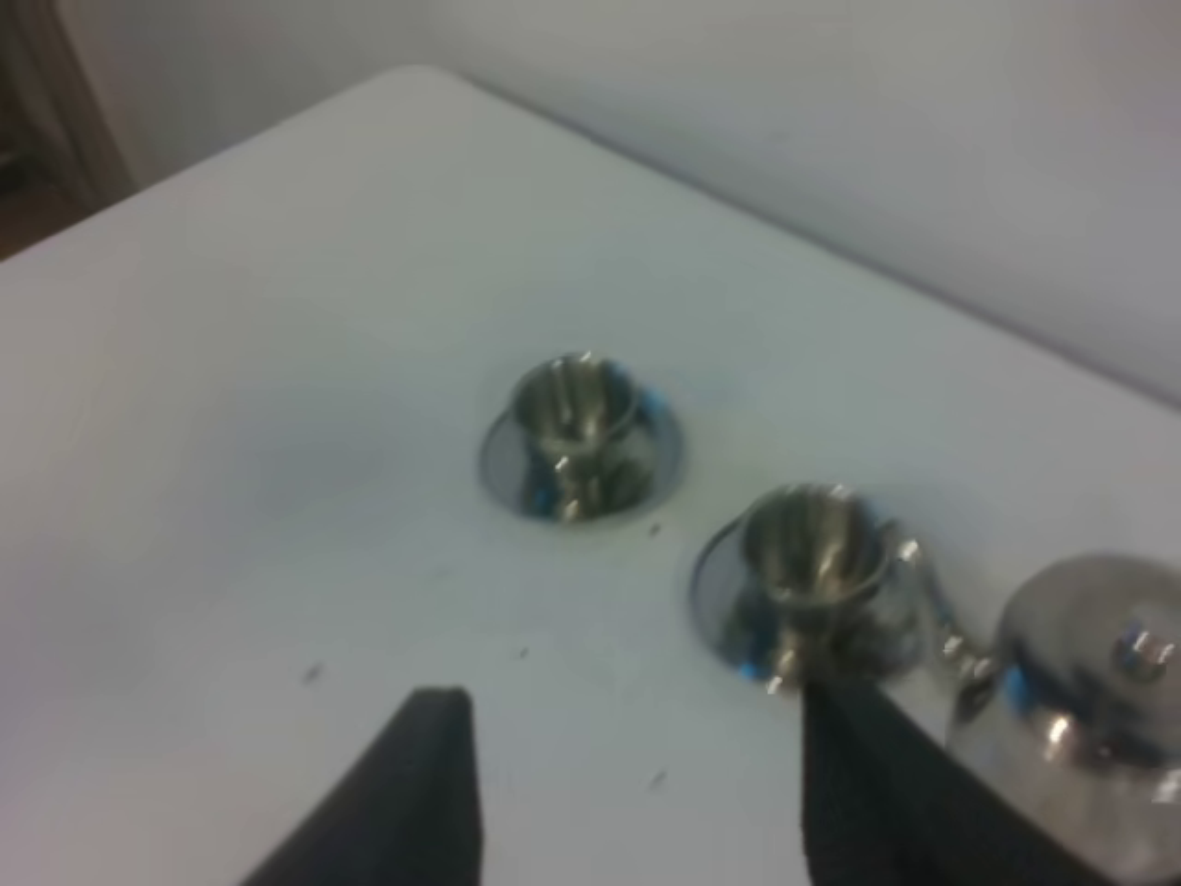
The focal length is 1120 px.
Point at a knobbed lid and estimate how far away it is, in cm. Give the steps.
Location: (1089, 646)
Edge pixels: (1089, 556), (1089, 761)
Size in pixels = 761 - 556 = 205 px
Actual size ≈ 6.3 cm
Depth = focal length · actual size / size in pixels = 1120 · 6.3 / 205 = 34.4 cm
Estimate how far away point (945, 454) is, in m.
0.531
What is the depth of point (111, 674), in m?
0.493
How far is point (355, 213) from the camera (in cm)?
72.0
